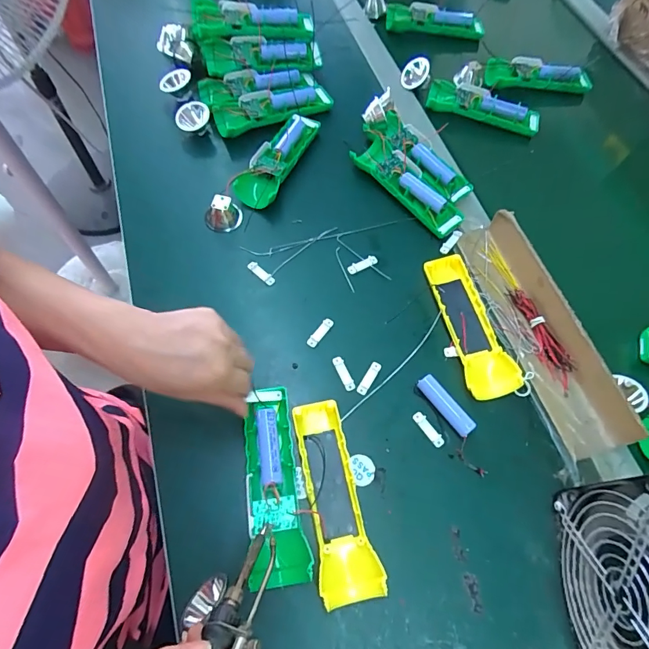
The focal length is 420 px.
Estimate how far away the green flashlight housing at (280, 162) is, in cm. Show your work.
Edges: (313, 119), (242, 203)
Actual size ≈ 14.2 cm
Apparent size = sqrt((313 - 242)^2 + (203 - 119)^2) = 110 px
Depth = focal length * actual size / apparent size = 420 * 14.2 / 110 = 54.2 cm
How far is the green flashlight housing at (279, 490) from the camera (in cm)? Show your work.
Edges: (276, 387), (281, 587)
Actual size ≈ 17.5 cm
Apparent size = sqrt((281 - 276)^2 + (587 - 387)^2) = 200 px
Depth = focal length * actual size / apparent size = 420 * 17.5 / 200 = 36.8 cm
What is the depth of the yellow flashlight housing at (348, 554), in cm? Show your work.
Edges: (304, 405), (357, 603)
Actual size ≈ 18.0 cm
Apparent size = sqrt((357 - 304)^2 + (603 - 405)^2) = 205 px
Depth = focal length * actual size / apparent size = 420 * 18.0 / 205 = 36.9 cm
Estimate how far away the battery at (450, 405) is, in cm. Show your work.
Edges: (421, 378), (470, 433)
Actual size ≈ 7.2 cm
Apparent size = sqrt((470 - 421)^2 + (433 - 378)^2) = 74 px
Depth = focal length * actual size / apparent size = 420 * 7.2 / 74 = 40.9 cm
